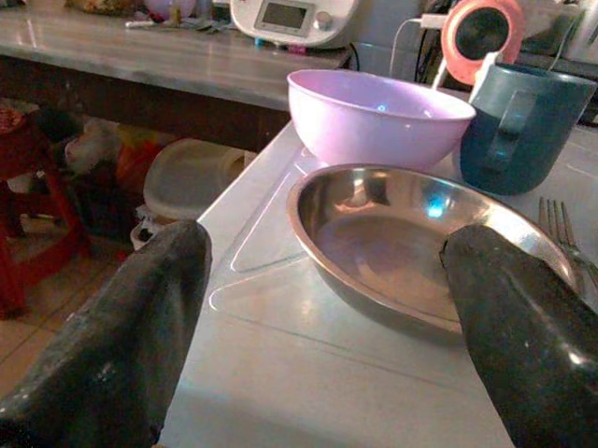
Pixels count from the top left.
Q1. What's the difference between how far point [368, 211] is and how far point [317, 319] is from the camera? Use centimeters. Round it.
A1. 8 cm.

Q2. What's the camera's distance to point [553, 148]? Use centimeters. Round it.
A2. 29 cm.

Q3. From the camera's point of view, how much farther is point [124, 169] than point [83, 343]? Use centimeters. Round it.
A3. 109 cm.

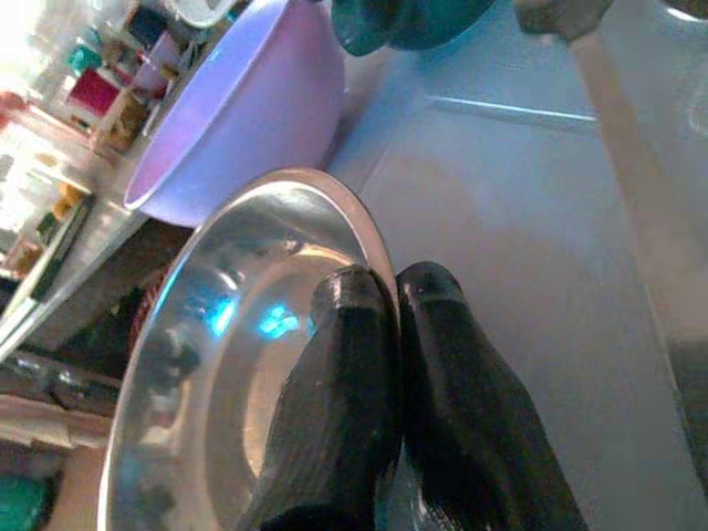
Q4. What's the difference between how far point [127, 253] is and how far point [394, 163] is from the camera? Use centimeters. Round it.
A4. 51 cm.

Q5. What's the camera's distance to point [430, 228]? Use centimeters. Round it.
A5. 15 cm.

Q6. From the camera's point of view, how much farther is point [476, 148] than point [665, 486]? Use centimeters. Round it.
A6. 8 cm.

